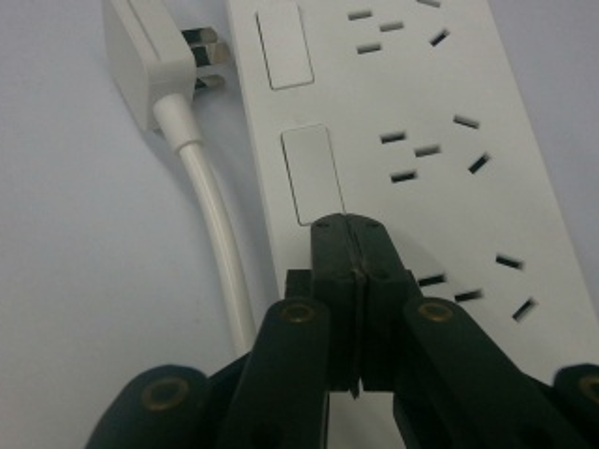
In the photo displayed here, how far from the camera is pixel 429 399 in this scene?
0.204 ft

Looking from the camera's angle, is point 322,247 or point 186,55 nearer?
point 322,247

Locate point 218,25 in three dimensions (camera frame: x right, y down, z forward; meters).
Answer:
(-0.032, -0.079, 0.162)

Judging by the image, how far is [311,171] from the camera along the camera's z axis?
0.12 meters

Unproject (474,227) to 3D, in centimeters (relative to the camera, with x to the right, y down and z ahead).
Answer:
(5.0, 0.1, 11.5)

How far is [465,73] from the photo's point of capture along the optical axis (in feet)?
0.41

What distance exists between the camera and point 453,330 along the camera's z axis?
6.4 cm

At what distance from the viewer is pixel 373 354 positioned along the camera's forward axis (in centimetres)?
7.4

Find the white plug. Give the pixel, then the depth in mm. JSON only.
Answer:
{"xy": [158, 47], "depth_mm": 121}

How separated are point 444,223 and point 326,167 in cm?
3.8

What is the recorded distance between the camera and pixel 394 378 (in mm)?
74

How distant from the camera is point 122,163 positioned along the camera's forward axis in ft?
0.49

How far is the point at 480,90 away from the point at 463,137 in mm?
17

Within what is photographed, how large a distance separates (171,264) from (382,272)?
90 mm

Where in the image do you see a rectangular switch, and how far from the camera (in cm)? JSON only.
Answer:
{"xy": [313, 174], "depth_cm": 12.0}

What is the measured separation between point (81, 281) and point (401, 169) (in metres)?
0.11

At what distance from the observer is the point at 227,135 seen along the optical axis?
0.15 meters

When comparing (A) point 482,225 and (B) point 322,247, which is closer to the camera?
(B) point 322,247

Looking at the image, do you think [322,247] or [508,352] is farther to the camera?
[508,352]
